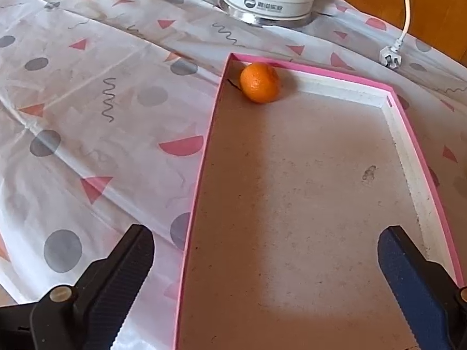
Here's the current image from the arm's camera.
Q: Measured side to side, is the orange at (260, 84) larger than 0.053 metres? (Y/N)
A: N.
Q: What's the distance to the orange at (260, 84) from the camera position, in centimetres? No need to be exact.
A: 29
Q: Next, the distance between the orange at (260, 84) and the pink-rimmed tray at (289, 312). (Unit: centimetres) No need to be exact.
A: 20
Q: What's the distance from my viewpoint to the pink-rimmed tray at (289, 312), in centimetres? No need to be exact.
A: 18
